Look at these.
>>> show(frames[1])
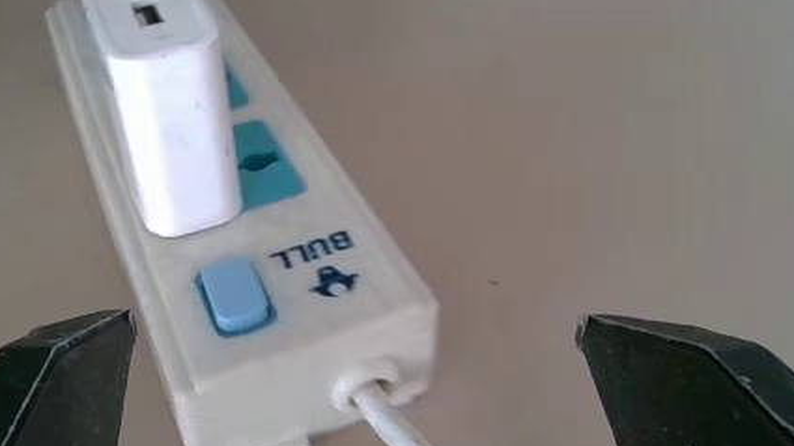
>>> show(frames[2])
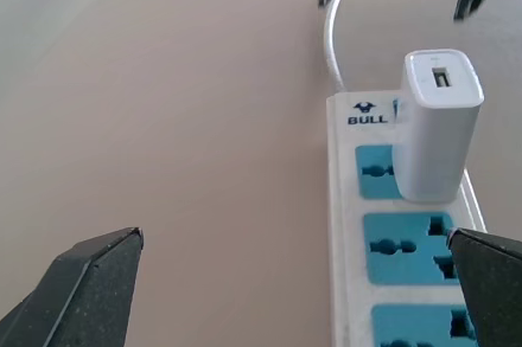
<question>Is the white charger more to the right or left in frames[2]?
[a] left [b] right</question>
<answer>b</answer>
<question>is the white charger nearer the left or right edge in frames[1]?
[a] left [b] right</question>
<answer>a</answer>
